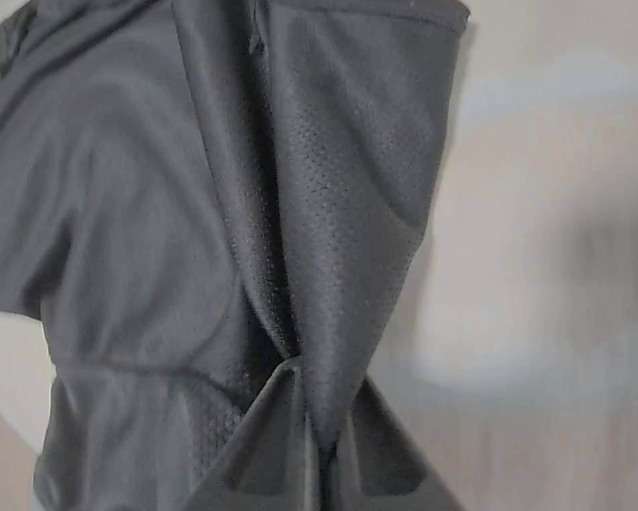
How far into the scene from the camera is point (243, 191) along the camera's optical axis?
0.313 feet

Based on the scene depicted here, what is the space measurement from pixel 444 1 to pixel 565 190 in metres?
0.064

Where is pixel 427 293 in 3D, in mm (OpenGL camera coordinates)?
(27, -10, -85)

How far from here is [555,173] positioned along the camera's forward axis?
0.076 m

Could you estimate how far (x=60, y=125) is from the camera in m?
0.152

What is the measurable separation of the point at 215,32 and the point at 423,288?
4.17 inches

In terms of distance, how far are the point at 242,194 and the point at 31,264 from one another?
12.9 cm

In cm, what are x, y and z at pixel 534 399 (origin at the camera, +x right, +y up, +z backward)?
(4.8, -3.4, -7.2)

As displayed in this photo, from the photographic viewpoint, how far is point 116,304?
0.121 meters

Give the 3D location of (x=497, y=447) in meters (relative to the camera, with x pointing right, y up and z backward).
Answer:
(0.040, -0.046, -0.073)

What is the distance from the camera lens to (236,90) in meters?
0.100

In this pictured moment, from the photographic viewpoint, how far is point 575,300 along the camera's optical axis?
71mm

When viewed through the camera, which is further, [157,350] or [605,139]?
[157,350]

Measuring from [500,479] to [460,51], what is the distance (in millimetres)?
113

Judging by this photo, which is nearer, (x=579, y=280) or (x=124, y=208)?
(x=579, y=280)

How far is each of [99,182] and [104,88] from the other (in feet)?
0.176

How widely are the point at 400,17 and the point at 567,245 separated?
78 millimetres

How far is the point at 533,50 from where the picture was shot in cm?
8.1

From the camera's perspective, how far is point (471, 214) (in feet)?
0.273

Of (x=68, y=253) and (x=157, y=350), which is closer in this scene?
(x=157, y=350)

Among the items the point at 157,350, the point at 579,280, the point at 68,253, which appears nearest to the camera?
the point at 579,280

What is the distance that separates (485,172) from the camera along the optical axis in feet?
0.272

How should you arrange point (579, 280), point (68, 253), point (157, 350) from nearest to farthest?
1. point (579, 280)
2. point (157, 350)
3. point (68, 253)
